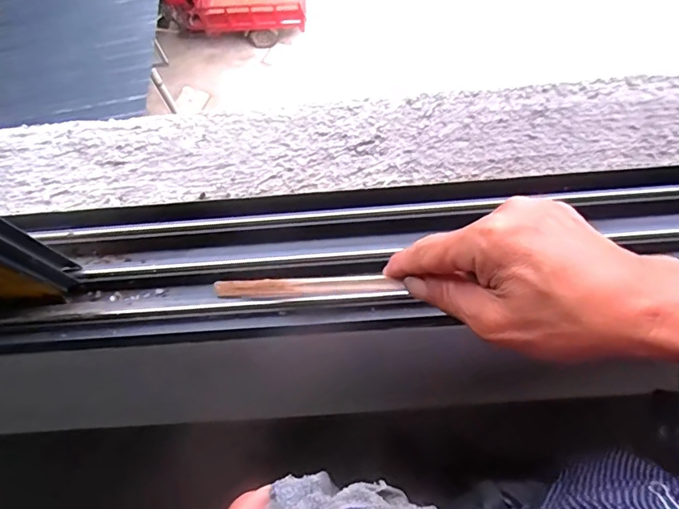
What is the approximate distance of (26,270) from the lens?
344 mm

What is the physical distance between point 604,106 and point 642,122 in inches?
1.33

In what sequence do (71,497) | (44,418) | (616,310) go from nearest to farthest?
(616,310) → (44,418) → (71,497)

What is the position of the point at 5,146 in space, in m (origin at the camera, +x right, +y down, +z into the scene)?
(-0.302, -0.098, 0.470)

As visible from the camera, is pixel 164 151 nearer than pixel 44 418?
Yes

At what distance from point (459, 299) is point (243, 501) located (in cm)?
15.9

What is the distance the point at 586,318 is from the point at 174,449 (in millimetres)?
1536

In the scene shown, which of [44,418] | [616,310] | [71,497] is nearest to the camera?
[616,310]

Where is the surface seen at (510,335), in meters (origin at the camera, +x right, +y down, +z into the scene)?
(0.088, 0.042, 0.267)

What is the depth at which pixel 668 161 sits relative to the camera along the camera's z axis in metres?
0.428

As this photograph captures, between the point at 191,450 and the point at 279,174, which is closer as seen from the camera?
the point at 279,174

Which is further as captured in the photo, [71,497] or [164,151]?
[71,497]

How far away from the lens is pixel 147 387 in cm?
139.3

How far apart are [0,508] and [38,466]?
138 millimetres

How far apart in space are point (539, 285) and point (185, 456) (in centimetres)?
153.4

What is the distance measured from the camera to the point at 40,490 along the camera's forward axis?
4.750 feet

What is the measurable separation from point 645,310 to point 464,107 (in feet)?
0.868

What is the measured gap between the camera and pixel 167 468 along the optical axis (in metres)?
1.538

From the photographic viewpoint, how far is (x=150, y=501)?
1.532 m

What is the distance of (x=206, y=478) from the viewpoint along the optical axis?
5.117 ft

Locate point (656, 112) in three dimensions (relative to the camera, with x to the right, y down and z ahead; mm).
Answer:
(272, -122, 446)

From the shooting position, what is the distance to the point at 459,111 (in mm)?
455

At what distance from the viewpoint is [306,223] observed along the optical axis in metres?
0.418
